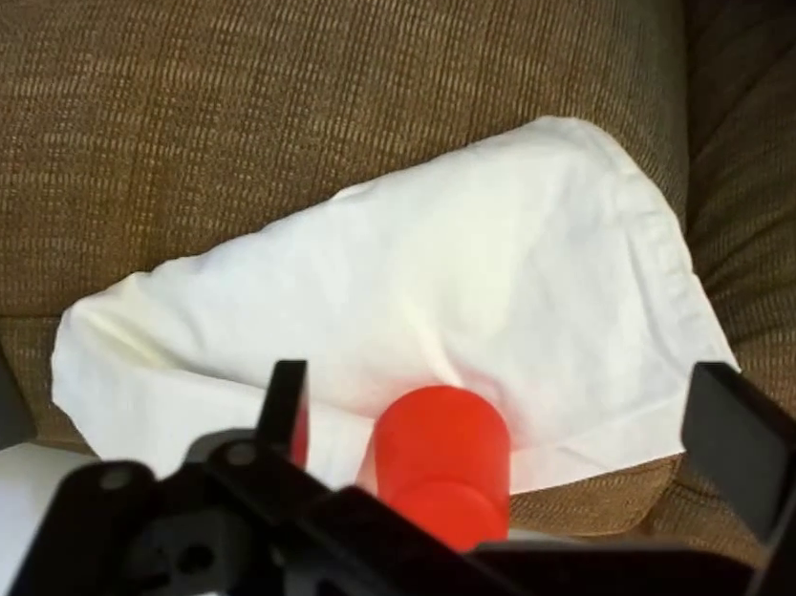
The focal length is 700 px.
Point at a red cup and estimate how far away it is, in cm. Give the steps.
Location: (442, 444)
Opposite edges: (370, 465), (509, 470)
Size in pixels = √((509 - 370)² + (470 - 465)²) = 139 px
Real size ≈ 7.1 cm
Depth = focal length × real size / size in pixels = 700 × 7.1 / 139 = 35.8 cm
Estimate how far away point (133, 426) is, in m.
0.373
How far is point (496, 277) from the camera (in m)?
0.364
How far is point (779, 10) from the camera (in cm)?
51.6
